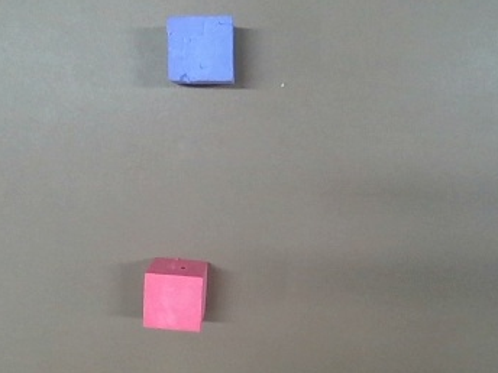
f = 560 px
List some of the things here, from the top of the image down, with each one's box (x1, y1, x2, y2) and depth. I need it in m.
- blue cube: [166, 14, 235, 85], 0.523 m
- pink cube: [143, 257, 208, 333], 0.570 m

